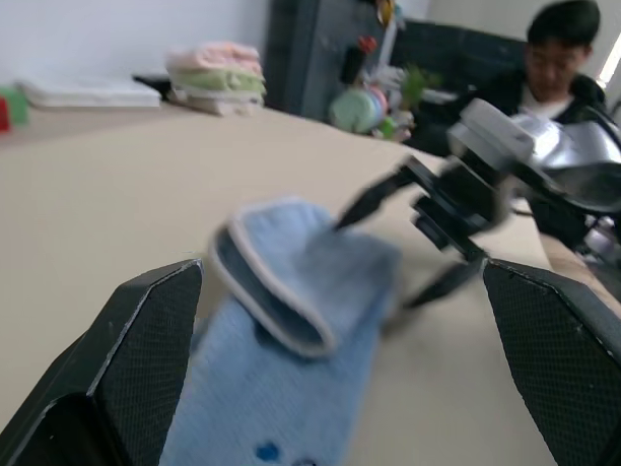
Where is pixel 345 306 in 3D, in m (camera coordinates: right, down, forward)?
(0.022, 0.047, 0.257)

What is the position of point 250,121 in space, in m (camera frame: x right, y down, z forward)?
(-0.114, -0.210, 0.752)

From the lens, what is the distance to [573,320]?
0.225 feet

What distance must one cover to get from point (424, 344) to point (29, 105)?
639 mm

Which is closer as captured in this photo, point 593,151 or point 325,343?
point 325,343

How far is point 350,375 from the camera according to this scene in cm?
21.7

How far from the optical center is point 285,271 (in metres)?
0.264

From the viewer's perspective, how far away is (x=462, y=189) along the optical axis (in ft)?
0.960

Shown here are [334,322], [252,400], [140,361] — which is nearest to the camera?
[140,361]

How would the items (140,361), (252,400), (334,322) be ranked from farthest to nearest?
(334,322) > (252,400) > (140,361)

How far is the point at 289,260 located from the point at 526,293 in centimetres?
20.5

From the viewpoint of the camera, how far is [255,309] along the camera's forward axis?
0.224 metres

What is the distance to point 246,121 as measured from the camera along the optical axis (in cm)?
74.6

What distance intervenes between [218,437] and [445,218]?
8.48 inches

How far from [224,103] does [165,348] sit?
28.76 inches

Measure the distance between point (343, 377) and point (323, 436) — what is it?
0.039 m

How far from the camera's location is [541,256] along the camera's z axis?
17.59 inches

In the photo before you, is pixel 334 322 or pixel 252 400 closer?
pixel 252 400

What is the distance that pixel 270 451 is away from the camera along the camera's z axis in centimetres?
16.6

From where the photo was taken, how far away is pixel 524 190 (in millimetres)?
287

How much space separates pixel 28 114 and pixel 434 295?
587mm

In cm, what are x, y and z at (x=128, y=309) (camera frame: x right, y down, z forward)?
(-3.2, 1.3, 7.0)

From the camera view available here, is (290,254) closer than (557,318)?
No
